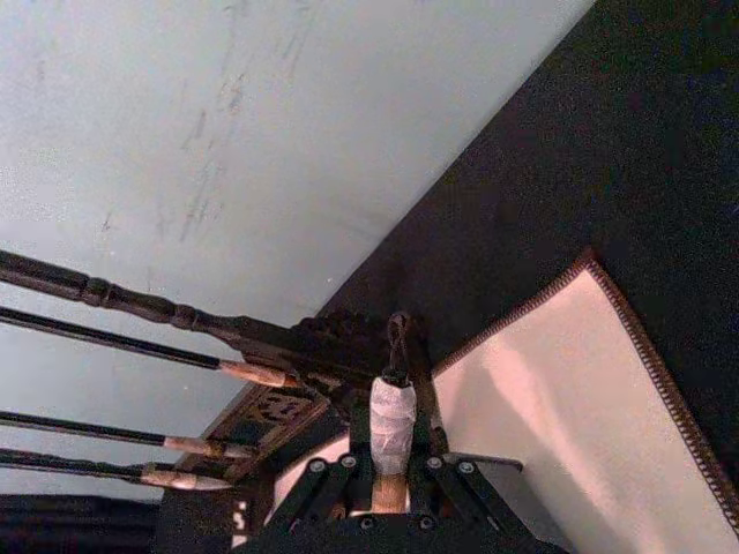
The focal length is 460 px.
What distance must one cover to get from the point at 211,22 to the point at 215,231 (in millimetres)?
178

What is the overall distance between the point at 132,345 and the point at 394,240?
0.237m

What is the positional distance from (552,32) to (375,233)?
209 millimetres

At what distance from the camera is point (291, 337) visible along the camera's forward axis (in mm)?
253

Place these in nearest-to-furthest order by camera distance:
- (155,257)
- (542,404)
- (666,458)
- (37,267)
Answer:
(666,458), (37,267), (542,404), (155,257)

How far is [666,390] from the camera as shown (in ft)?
0.581

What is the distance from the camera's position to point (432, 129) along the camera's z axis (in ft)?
1.129

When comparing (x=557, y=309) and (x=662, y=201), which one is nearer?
(x=662, y=201)

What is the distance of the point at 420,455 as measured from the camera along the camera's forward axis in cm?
15.1

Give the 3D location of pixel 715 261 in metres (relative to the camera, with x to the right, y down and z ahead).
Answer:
(0.139, -0.006, 0.180)

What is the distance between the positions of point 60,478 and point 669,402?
99.8 cm

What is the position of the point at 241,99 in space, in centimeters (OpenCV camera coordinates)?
(-8.6, -12.3, 31.2)

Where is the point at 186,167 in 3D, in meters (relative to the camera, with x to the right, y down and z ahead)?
(-0.139, -0.085, 0.349)

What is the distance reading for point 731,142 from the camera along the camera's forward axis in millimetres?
187

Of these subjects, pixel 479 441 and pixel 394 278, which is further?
pixel 394 278

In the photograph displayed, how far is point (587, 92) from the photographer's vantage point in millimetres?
262

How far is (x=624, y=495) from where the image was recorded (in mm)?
180

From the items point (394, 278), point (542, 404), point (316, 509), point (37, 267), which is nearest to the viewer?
point (316, 509)

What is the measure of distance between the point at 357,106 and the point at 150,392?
19.65 inches

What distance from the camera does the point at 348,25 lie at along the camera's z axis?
0.924 feet

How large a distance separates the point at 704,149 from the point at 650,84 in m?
0.053

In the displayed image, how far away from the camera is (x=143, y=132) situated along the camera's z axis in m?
0.323
